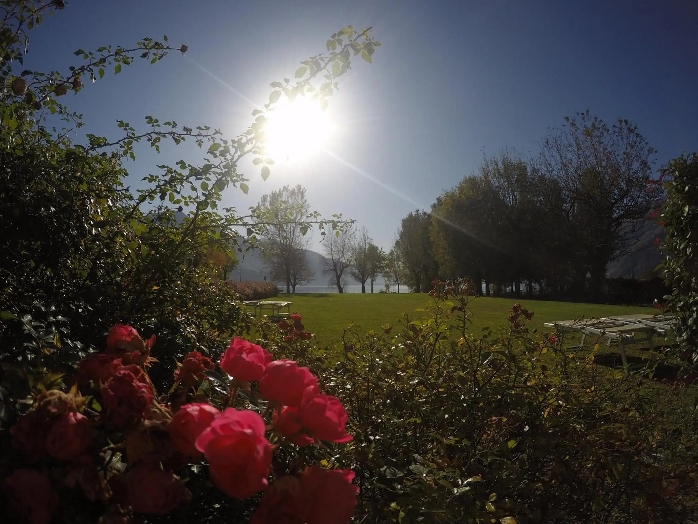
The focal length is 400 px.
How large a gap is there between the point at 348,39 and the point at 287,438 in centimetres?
222

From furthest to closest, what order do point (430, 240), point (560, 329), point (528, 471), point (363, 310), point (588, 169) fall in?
point (430, 240), point (588, 169), point (363, 310), point (560, 329), point (528, 471)

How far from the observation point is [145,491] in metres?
0.58

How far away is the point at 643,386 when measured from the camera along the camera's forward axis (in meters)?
2.80

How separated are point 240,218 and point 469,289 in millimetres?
1626

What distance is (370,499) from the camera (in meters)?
1.55

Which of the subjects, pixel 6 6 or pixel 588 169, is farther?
pixel 588 169

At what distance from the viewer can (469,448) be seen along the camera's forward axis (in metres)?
1.58

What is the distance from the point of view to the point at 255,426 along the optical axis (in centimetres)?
55

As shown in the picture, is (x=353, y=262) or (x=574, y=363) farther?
(x=353, y=262)

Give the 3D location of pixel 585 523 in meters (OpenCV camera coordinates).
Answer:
(1.19, 1.32, 2.02)

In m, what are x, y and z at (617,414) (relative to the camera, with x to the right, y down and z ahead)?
(1.48, 0.84, 2.20)

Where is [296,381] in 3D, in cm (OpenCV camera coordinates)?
(-10, 22, 73)

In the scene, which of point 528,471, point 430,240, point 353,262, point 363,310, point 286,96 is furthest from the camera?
point 353,262

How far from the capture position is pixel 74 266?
1957 mm

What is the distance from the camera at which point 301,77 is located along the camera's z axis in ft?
7.58

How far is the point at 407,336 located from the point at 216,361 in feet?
3.66

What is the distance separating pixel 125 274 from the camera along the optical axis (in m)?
2.12

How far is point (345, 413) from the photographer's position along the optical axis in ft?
2.44

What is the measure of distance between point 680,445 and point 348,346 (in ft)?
10.2

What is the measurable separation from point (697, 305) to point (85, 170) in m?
5.82

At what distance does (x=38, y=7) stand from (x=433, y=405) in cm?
299

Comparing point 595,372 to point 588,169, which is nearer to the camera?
point 595,372
